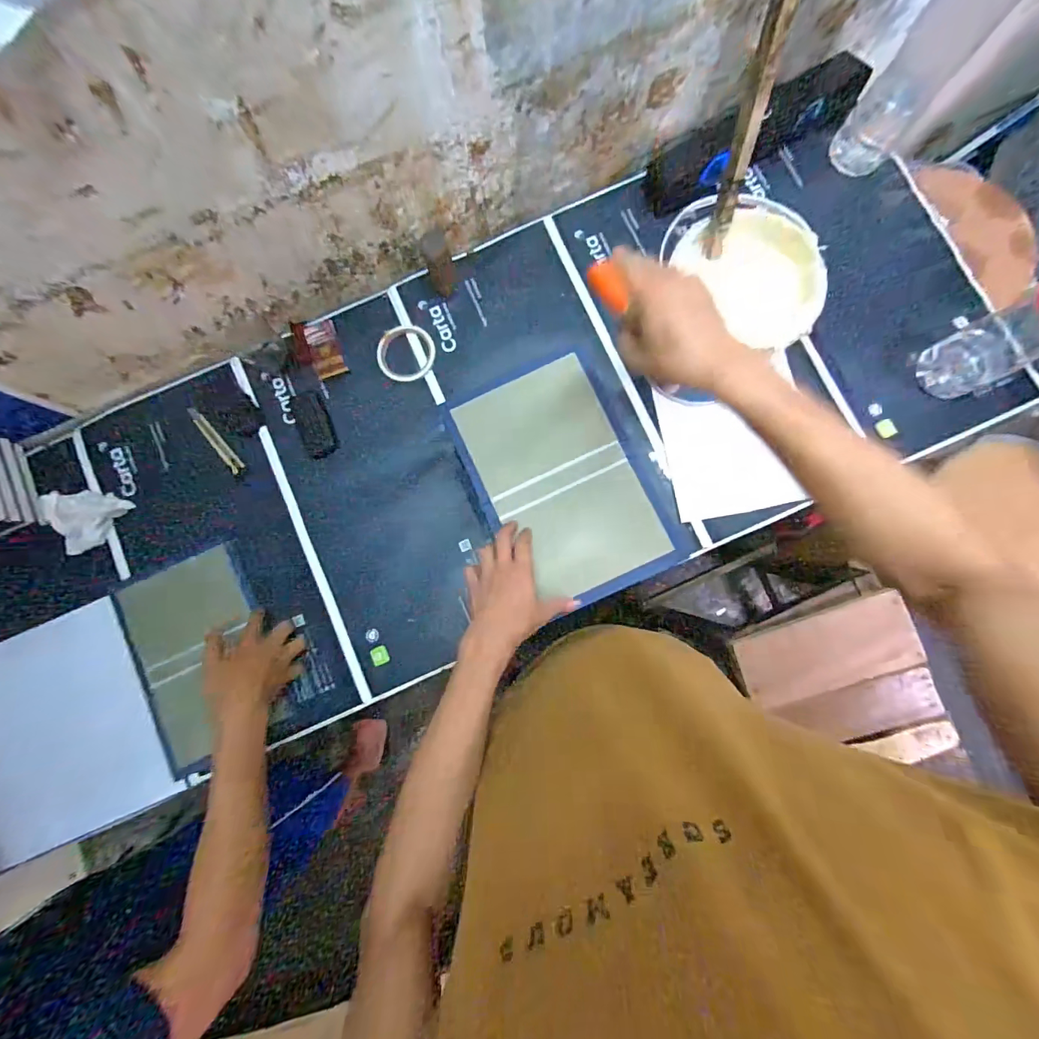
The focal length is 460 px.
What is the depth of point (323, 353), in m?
0.754
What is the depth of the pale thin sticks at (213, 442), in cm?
76.6
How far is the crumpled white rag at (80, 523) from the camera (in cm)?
73.1
